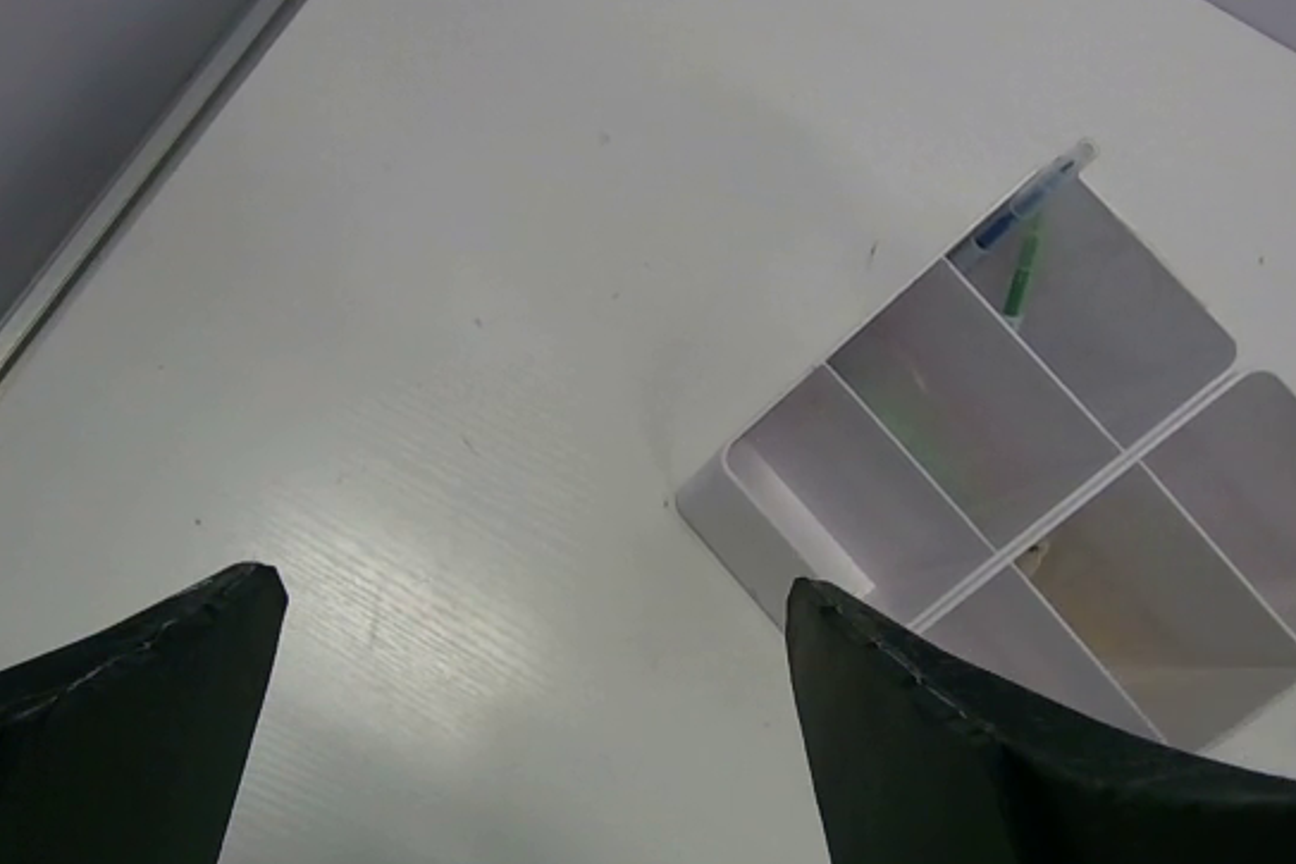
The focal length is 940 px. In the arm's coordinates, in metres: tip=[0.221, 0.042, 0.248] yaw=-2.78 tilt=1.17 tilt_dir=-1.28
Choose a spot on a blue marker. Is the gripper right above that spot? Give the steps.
Blue marker: pixel (1060, 170)
Going straight down, the gripper lands at: (447, 690)
Gap right in the picture ≈ 0.187 m
Gap up in the picture ≈ 0.163 m
Picture right, in the arm's axes = (cos(yaw), sin(yaw)) = (cos(-2.78), sin(-2.78)) = (-0.935, -0.354)
Picture up, in the arm's axes = (-sin(yaw), cos(yaw)) = (0.354, -0.935)
Move = gap right · picture right + gap up · picture up = 0.187 · (-0.935, -0.354) + 0.163 · (0.354, -0.935) = (-0.117, -0.219) m
New position = tip + move = (0.221, 0.042) + (-0.117, -0.219) = (0.104, -0.177) m
Distance to move = √((-0.117)² + (-0.219)²) = 0.248 m
Lined up (within 0.02 m)? 0.248 ≥ 0.02, so no
